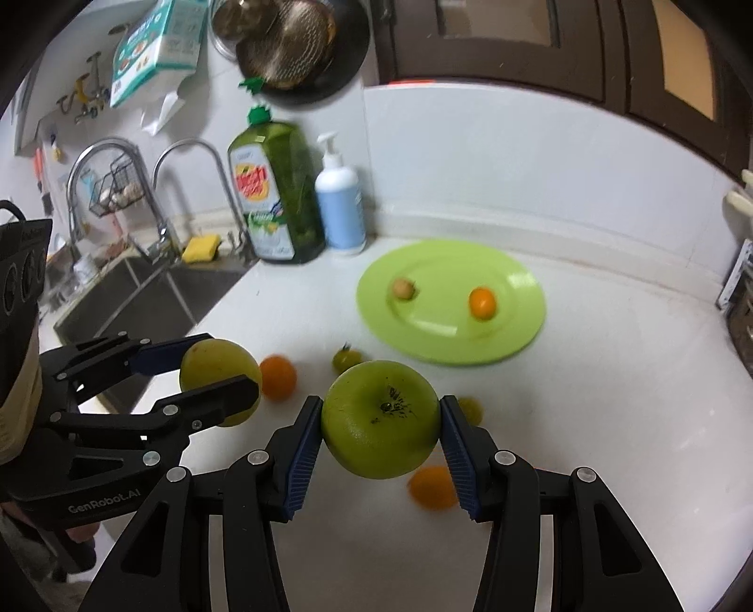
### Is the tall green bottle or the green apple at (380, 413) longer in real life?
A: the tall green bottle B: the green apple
A

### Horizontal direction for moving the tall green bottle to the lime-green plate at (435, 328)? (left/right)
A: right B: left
A

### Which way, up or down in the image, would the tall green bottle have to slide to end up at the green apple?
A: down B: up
A

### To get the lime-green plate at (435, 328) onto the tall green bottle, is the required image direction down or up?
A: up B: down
A

